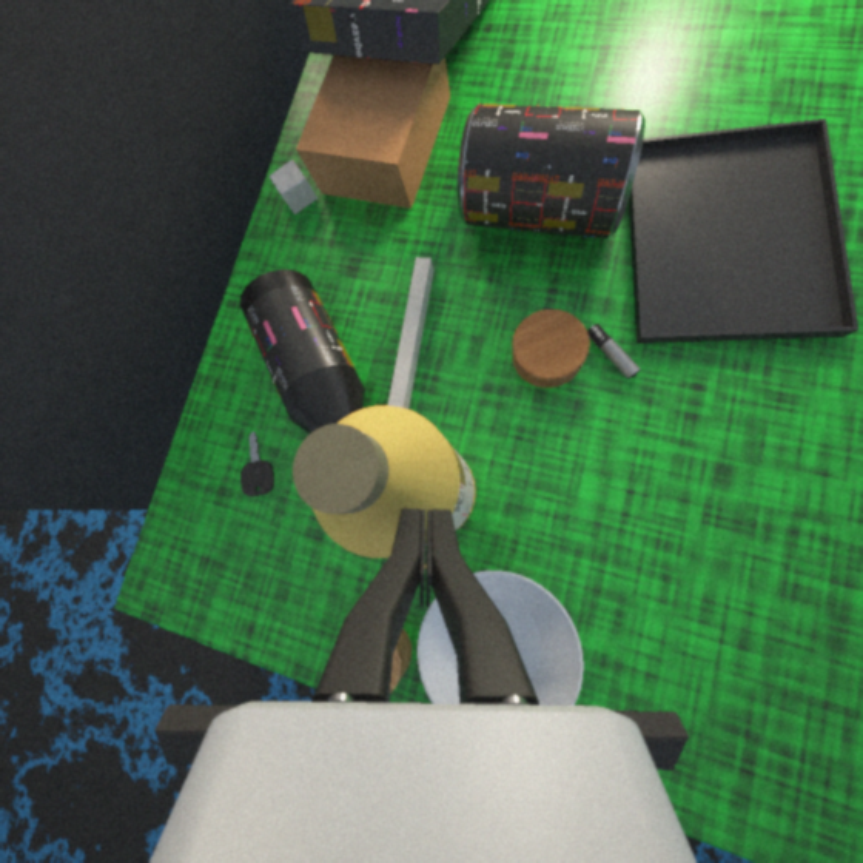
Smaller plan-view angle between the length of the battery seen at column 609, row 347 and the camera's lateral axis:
55 deg
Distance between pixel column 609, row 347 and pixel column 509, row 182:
0.127 metres
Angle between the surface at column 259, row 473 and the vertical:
90 deg
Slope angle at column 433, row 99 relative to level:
90 deg
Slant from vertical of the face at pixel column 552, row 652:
47 deg
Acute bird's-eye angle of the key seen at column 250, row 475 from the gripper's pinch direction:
79 deg
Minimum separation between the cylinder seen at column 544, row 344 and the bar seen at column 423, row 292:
0.070 metres
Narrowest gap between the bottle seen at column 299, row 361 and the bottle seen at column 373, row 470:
0.010 metres
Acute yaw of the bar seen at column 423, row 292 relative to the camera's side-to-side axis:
80 deg
